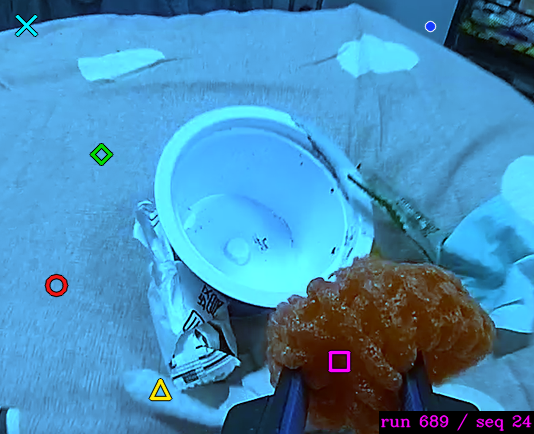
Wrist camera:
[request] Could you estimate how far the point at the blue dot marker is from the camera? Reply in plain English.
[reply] It's roughly 1.187 meters from the lens.
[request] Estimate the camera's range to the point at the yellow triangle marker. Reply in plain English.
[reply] Estimated at 0.169 meters.
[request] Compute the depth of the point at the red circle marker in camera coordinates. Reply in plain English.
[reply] It's about 0.209 meters away.
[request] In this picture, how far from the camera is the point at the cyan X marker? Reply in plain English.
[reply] The point at the cyan X marker sits about 0.802 meters away.
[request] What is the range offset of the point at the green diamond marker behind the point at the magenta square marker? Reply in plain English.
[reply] About 0.173 meters further away.
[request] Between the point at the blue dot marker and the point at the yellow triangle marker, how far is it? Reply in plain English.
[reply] Approximately 1.258 meters.
